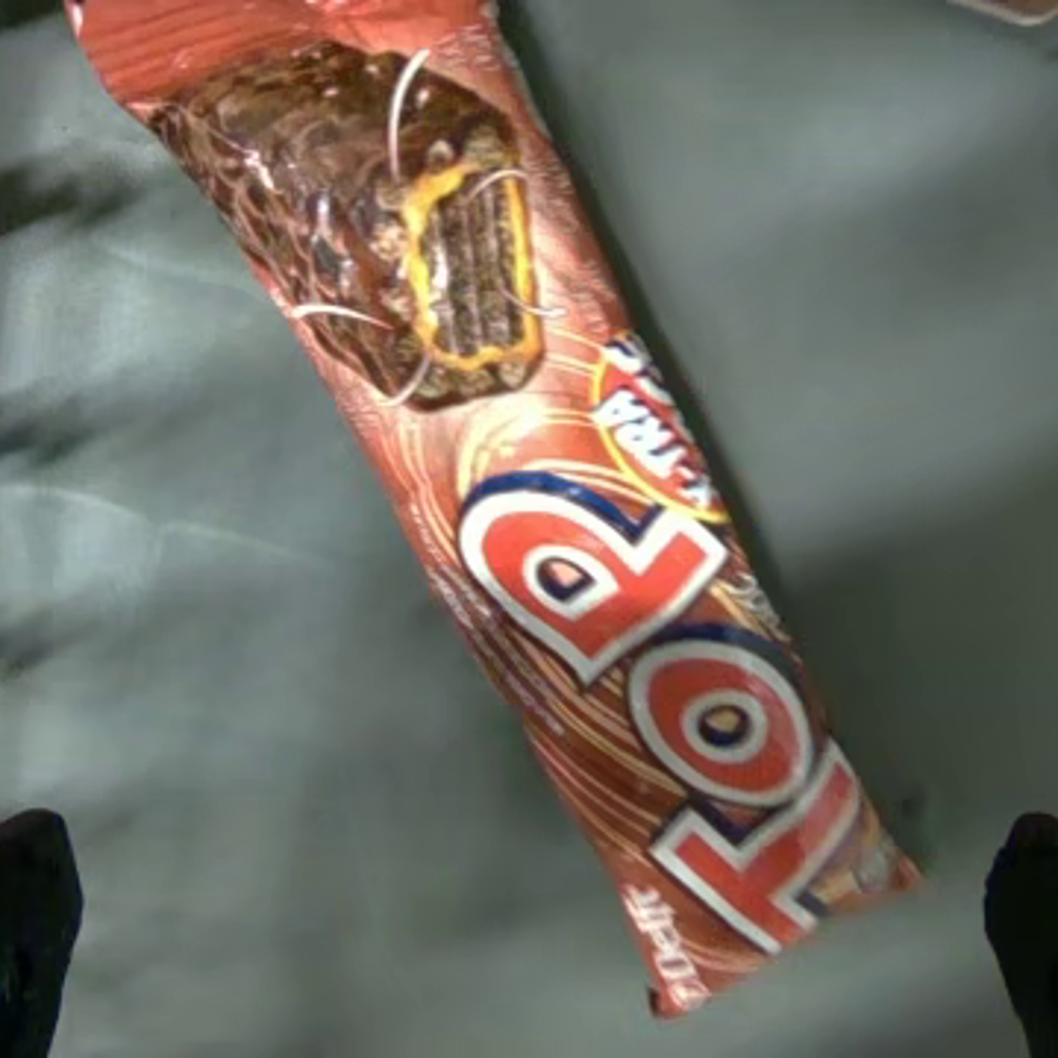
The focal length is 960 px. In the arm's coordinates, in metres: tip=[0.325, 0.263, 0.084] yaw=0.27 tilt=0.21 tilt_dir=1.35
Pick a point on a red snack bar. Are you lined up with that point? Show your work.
Red snack bar: at (336, 113)
Spot straight below the gripper: (490, 660)
Error right in the picture ≈ -0.019 m
Error up in the picture ≈ 0.076 m
Picture right, in the arm's axes = (cos(yaw), sin(yaw)) = (cos(0.27), sin(0.27)) = (0.964, 0.267)
Picture up, in the arm's axes = (-sin(yaw), cos(yaw)) = (-0.267, 0.964)
Move = error right * picture right + error up * picture up = -0.019 * (0.964, 0.267) + 0.076 * (-0.267, 0.964) = (-0.039, 0.068) m
Target = tip + move = (0.325, 0.263) + (-0.039, 0.068) = (0.286, 0.331) m
Length of the move = sqrt((-0.039)^2 + 0.068^2) = 0.078 m
Lined up (within 0.02 m)? 0.078 >= 0.02, so no
